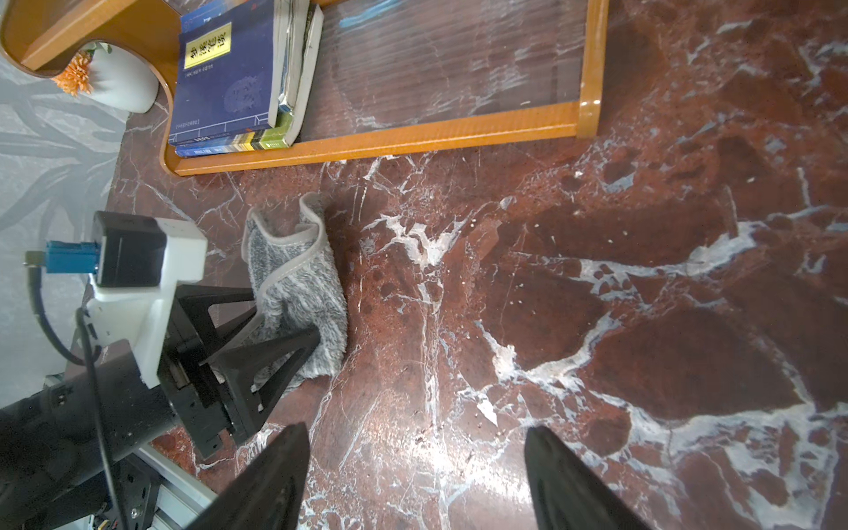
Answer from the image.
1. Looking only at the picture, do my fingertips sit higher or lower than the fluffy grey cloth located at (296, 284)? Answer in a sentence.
The fingertips are lower in the picture.
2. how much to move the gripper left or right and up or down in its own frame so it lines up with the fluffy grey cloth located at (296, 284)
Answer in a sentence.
Move the gripper 91 mm to the left and 23 mm down.
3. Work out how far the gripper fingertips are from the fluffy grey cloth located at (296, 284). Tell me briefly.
163 mm from the fingertips.
